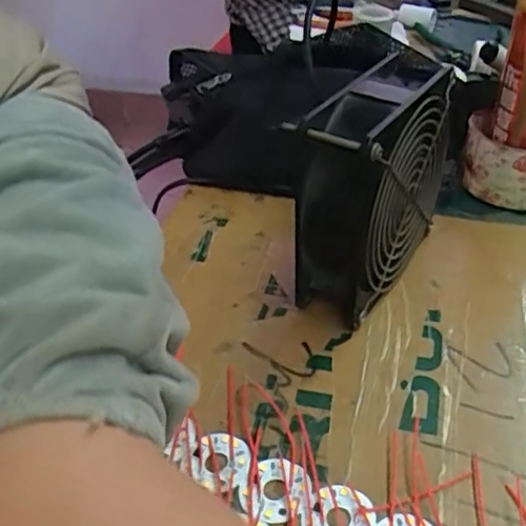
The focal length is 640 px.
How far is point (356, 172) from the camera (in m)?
0.349
